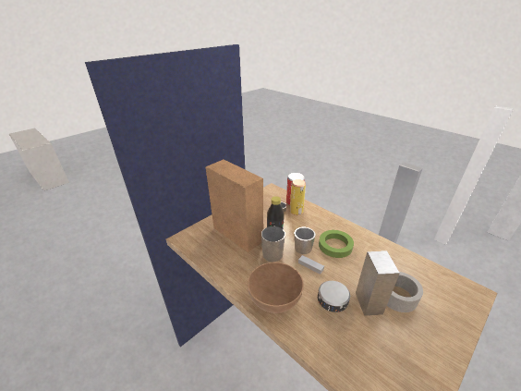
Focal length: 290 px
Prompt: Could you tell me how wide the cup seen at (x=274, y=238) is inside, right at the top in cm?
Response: 7.2

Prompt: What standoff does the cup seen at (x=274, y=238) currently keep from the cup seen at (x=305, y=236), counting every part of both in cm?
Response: 3.7

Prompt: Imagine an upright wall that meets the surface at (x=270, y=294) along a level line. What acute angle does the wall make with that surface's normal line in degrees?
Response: 1

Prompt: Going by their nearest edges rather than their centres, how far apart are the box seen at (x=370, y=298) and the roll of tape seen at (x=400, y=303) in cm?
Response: 1.4

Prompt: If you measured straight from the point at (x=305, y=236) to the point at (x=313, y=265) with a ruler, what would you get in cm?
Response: 12.3

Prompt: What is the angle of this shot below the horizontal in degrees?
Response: 33

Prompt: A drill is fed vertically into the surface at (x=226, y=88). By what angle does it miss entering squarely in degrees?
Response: 90

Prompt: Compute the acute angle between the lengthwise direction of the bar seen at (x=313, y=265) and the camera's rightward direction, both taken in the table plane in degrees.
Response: 37

